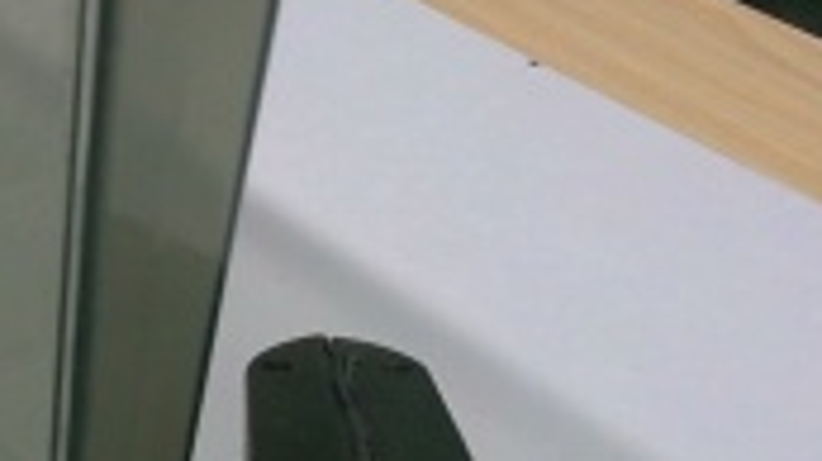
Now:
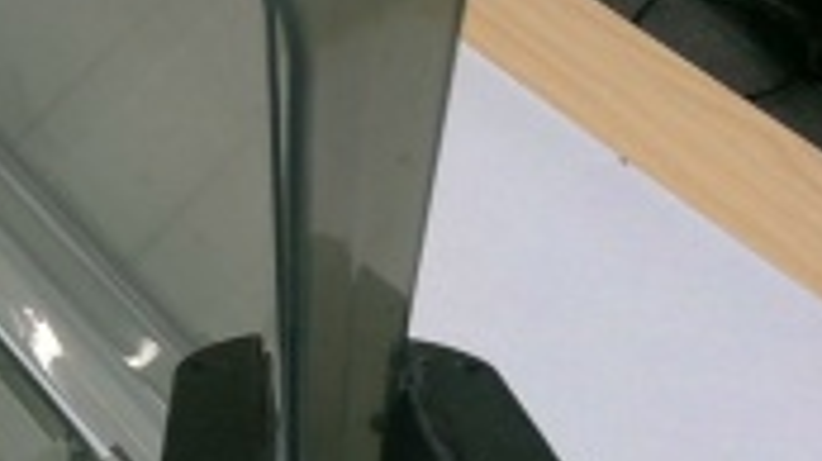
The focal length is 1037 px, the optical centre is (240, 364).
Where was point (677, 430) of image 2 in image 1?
[626, 382]
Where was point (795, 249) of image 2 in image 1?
[763, 139]
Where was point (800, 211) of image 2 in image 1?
[764, 95]
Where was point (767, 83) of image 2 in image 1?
out of view
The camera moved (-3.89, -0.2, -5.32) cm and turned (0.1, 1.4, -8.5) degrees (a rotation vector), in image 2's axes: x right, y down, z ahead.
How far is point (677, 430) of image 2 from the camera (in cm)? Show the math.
In image 1: (626, 382)
Lens distortion: small
With the camera's turn undone = (626, 382) rotated by (-0.1, -1.4, 8.5) degrees = (591, 438)
Shift in x = 591 − 677 = -86 px
Pixels from centre = 591 − 240 = 351 px
Depth = (focal length × move right − pixels from centre × move ahead) ÷ shift = (1037 × (-3.89) − 351 × (-5.32)) ÷ (-86) = (-4033.93 − (-1867.32)) ÷ (-86) = -2166.61 ÷ (-86) = 25.2 cm
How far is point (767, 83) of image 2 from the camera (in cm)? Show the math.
In image 1: out of view, so can't triangulate
Depth ≈ 155.0 cm
